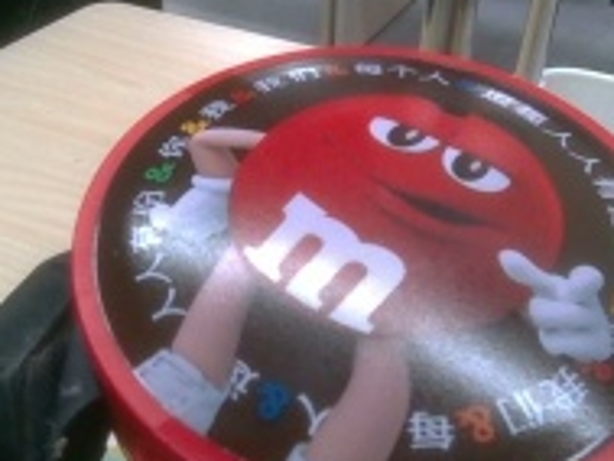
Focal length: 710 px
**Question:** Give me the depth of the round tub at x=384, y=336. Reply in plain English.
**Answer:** The depth of the round tub at x=384, y=336 is 7.0 cm.

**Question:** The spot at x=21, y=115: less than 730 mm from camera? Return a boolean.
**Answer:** true

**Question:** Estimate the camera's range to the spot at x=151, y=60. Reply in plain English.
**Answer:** From the lens, the spot at x=151, y=60 is about 51.2 cm away.

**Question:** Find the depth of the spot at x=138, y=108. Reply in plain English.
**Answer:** The z-distance from the camera to the spot at x=138, y=108 is 45.8 cm.

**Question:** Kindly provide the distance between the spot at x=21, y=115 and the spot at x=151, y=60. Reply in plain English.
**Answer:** The segment joining the spot at x=21, y=115 and the spot at x=151, y=60 has a length of 10.6 cm.

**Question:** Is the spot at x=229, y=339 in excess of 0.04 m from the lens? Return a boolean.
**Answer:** true

